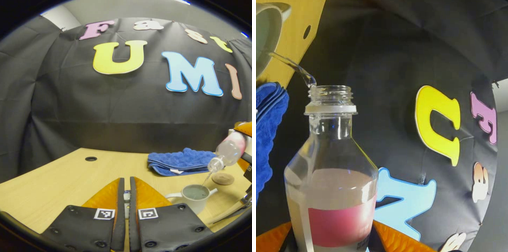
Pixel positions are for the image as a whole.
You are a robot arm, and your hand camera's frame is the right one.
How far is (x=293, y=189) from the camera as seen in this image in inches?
3.06

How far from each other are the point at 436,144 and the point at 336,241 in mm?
666

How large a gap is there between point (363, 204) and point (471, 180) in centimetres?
93.7

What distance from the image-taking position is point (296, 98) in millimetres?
490

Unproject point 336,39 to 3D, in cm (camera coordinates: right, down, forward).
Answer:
(-16.0, -42.8, 64.4)

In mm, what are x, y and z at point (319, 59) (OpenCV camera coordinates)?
(-212, -292, 576)

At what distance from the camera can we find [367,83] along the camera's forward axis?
620mm

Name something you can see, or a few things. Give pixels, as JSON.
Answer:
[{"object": "tilted water bottle", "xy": [332, 192]}]

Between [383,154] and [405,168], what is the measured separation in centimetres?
11.0

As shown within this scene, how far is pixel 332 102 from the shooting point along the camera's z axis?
97 mm

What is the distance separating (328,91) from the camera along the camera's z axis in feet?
0.318

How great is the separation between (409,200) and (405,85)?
501 mm

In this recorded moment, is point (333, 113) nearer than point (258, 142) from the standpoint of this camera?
Yes

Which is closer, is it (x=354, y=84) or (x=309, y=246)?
(x=309, y=246)

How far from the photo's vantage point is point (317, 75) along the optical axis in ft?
1.802

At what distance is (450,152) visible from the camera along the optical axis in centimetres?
73.9

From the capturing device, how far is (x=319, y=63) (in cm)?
56.9

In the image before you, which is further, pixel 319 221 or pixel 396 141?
pixel 396 141
